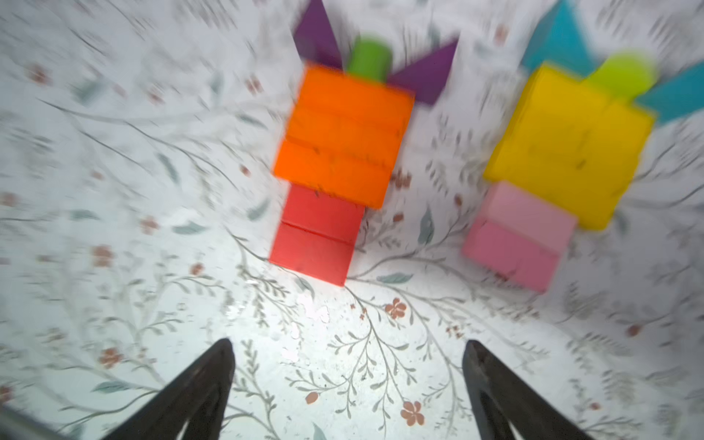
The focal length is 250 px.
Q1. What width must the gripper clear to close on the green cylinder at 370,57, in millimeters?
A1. The green cylinder at 370,57: about 33 millimeters.

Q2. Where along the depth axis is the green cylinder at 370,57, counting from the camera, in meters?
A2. Approximately 0.192 meters.

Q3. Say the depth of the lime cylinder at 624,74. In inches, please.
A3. Around 6.7 inches.

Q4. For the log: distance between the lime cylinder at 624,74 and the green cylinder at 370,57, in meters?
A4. About 0.177 meters, straight-line.

